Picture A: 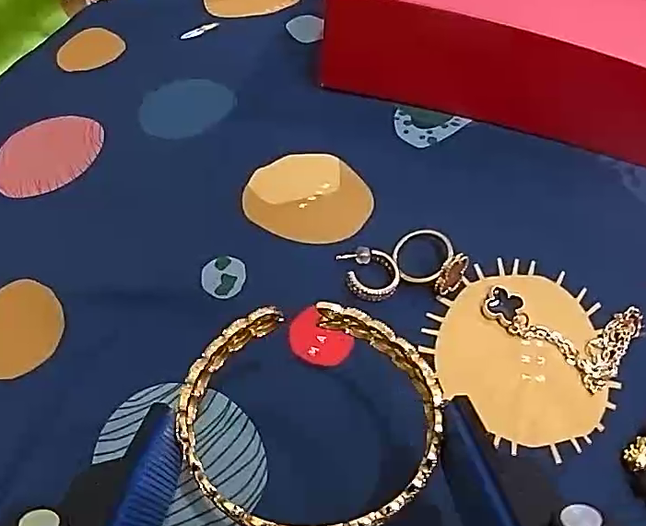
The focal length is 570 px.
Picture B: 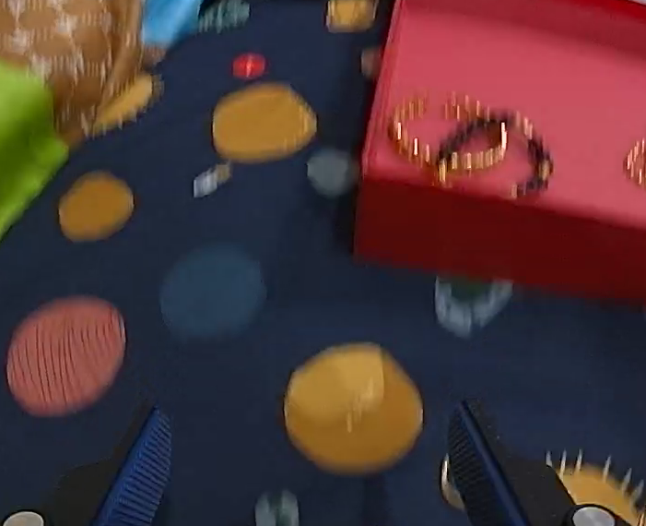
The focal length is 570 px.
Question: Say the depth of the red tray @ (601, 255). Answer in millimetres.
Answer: 196 millimetres.

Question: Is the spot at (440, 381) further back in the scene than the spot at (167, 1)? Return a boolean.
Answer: False

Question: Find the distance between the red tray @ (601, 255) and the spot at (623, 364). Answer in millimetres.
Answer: 44 millimetres.

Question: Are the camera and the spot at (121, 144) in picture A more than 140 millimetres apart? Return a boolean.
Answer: True

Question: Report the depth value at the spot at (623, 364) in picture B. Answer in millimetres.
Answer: 197 millimetres.

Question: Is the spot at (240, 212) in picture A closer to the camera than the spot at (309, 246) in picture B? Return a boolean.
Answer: True

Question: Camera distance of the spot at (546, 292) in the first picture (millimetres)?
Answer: 183 millimetres.

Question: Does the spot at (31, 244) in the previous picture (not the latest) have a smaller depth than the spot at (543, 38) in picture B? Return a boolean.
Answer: True

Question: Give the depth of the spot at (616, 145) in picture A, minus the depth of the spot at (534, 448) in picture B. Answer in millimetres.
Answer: 39 millimetres.

